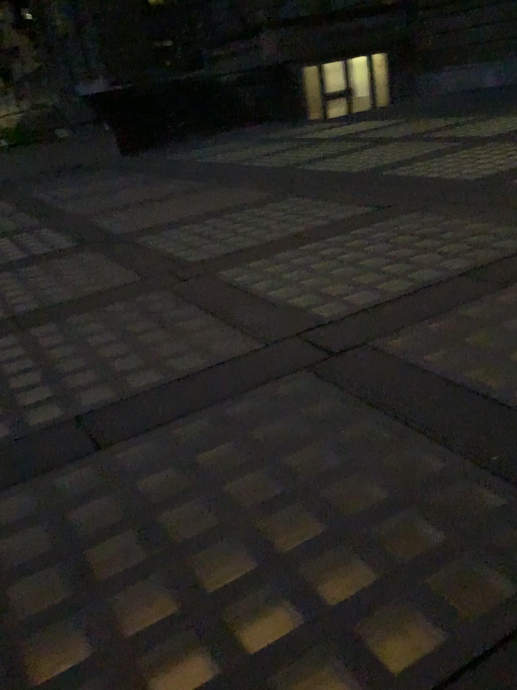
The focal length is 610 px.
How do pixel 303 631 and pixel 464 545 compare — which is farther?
pixel 464 545

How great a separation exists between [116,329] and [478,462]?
102 inches

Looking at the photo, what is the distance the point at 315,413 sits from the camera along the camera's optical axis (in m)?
2.78

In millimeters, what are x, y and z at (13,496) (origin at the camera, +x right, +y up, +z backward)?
(-995, -615, -2490)

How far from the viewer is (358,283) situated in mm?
4256

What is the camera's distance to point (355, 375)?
3.05 metres

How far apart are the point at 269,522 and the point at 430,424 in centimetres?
83

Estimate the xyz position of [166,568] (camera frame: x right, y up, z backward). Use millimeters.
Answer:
(-304, -732, -2020)

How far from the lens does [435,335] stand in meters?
3.31

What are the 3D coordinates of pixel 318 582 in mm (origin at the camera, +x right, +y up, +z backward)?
(179, -714, -1855)

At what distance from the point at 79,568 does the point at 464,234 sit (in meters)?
3.93

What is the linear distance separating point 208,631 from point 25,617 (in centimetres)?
60

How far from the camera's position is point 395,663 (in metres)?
1.58

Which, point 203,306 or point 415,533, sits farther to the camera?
point 203,306

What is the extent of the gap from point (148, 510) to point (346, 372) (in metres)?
1.27

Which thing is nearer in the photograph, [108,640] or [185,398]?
[108,640]

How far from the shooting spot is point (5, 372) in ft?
12.0

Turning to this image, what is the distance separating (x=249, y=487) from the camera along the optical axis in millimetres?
2335

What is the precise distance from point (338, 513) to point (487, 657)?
0.69 metres

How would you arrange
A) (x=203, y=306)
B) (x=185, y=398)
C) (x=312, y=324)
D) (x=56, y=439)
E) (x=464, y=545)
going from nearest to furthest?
(x=464, y=545), (x=56, y=439), (x=185, y=398), (x=312, y=324), (x=203, y=306)

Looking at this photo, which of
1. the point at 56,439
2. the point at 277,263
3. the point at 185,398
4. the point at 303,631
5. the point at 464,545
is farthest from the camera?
the point at 277,263

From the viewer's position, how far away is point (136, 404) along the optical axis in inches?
121

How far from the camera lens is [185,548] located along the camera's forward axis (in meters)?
2.09
